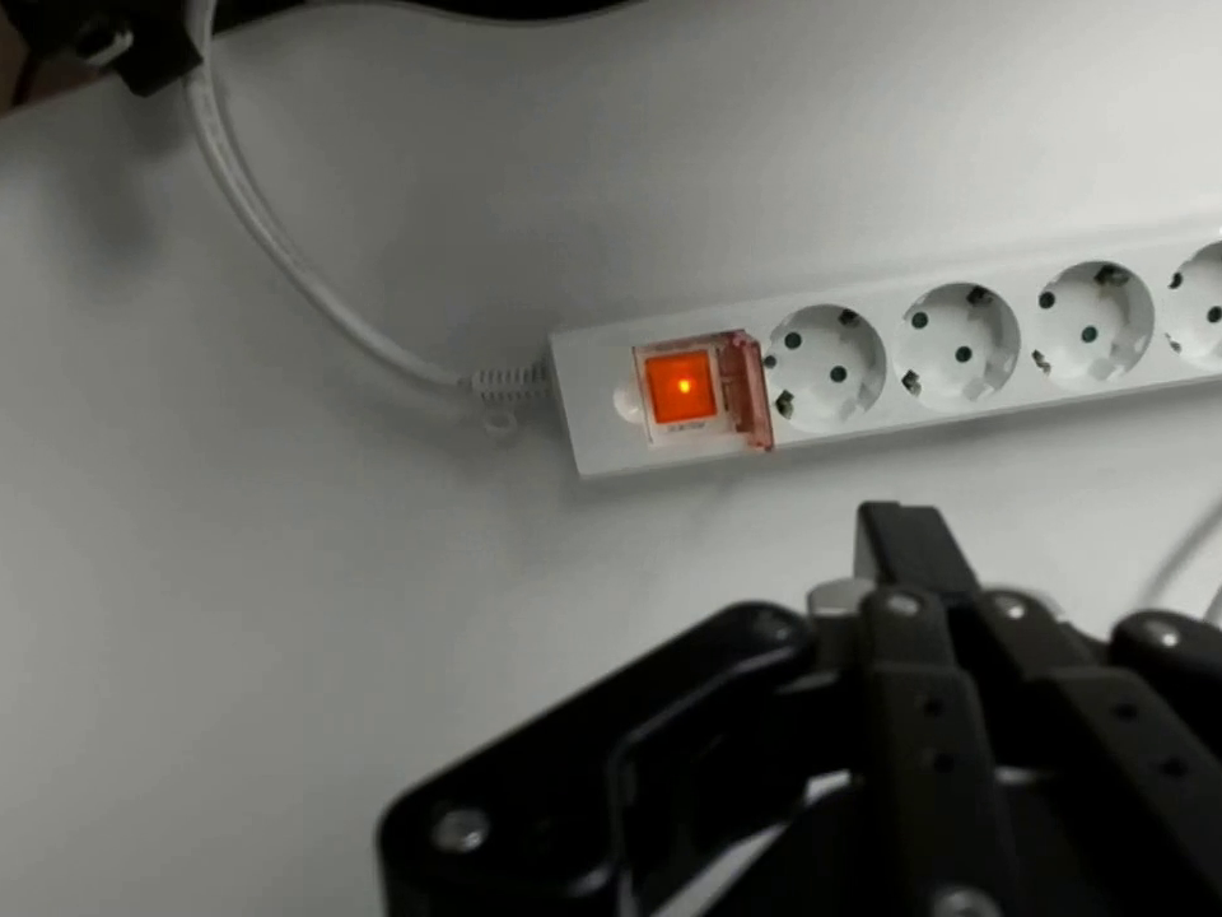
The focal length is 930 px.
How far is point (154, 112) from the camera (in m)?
0.301
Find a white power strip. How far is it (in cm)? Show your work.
Location: (1214, 303)
Endpoints: (1016, 259), (1039, 406)
Apparent span = sqrt((1039 - 1016)**2 + (406 - 259)**2) = 149 px
Actual span ~ 4.8 cm
Depth = focal length * actual span / apparent span = 930 * 4.8 / 149 = 30.0 cm
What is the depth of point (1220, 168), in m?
0.326
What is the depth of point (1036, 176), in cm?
32.3
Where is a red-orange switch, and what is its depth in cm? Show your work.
Location: (676, 371)
Endpoints: (675, 352), (686, 420)
Apparent span = sqrt((686 - 675)**2 + (420 - 352)**2) = 69 px
Actual span ~ 2.3 cm
Depth = focal length * actual span / apparent span = 930 * 2.3 / 69 = 31.0 cm
